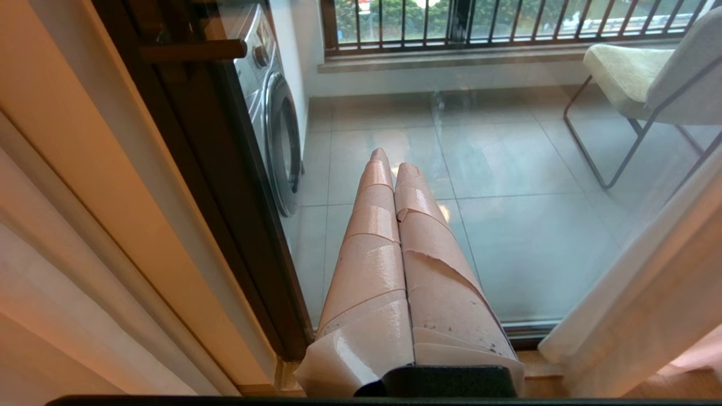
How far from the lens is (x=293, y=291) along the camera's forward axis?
0.981m

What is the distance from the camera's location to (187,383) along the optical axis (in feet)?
2.530

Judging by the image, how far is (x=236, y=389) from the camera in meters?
0.989

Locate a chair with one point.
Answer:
(648,79)

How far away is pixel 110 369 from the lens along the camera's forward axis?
0.586 m

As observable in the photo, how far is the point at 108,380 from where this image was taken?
59.8 centimetres
